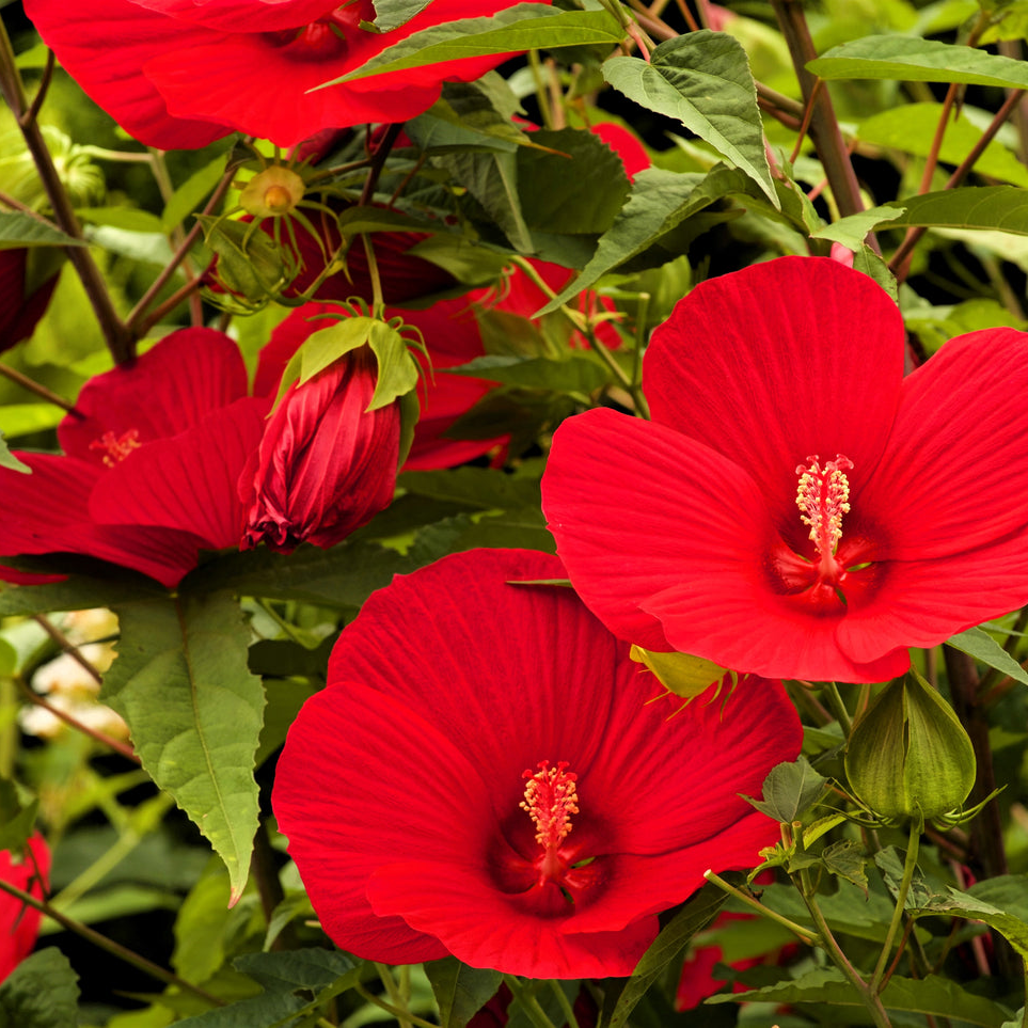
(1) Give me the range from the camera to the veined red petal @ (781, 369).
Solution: 64 centimetres
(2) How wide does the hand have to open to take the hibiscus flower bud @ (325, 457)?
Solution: 5 centimetres
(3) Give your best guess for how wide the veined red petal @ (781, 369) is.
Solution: 8 centimetres
